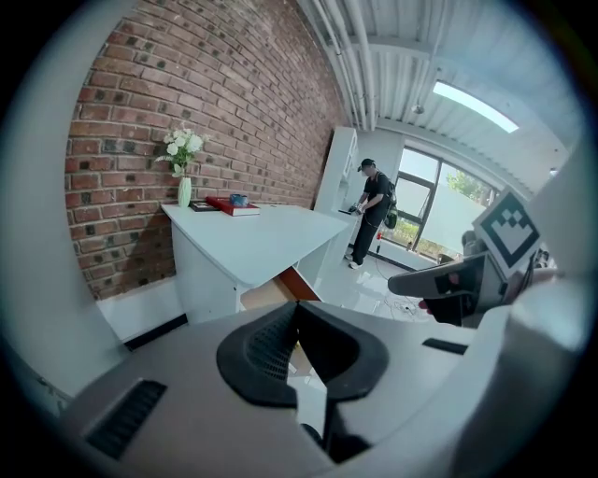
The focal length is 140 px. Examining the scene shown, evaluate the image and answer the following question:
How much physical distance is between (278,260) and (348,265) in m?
1.947

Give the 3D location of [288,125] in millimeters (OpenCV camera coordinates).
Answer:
(-75, -867, 921)

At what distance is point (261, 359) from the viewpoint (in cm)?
6.3

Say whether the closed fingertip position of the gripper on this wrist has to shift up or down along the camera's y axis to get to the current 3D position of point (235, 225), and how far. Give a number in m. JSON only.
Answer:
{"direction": "up", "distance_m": 0.095}

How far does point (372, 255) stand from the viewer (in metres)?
2.716

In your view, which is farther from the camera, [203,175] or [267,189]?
[267,189]

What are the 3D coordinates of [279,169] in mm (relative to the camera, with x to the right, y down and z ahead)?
(-145, -546, 1061)

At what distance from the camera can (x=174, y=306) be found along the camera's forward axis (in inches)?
22.92

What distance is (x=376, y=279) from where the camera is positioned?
1846 millimetres

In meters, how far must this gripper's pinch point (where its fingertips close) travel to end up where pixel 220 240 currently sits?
0.309

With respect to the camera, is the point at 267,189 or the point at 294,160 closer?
the point at 267,189

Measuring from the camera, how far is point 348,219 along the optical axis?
1.738 m

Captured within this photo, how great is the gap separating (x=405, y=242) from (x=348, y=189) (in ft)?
5.686

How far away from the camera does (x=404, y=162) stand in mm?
2414

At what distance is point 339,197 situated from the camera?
224.0 centimetres

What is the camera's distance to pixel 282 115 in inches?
32.50

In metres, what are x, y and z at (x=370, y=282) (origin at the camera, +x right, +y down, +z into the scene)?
(0.979, 0.610, 1.738)

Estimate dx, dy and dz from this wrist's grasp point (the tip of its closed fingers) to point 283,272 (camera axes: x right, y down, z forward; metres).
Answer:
(-0.069, 0.095, 0.480)

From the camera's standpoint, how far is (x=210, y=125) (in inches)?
19.12

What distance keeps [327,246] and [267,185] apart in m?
0.643

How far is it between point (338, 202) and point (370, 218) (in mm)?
609

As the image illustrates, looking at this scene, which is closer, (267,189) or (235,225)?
(235,225)

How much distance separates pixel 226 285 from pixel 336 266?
5.909 feet

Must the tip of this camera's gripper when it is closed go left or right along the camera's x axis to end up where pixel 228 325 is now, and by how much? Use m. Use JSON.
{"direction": "left", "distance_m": 0.049}

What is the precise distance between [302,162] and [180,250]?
4.195 ft

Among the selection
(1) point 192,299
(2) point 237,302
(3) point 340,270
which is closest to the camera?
(2) point 237,302

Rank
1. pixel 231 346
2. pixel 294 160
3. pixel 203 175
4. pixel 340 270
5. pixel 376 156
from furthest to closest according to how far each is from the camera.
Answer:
pixel 376 156 → pixel 340 270 → pixel 294 160 → pixel 203 175 → pixel 231 346
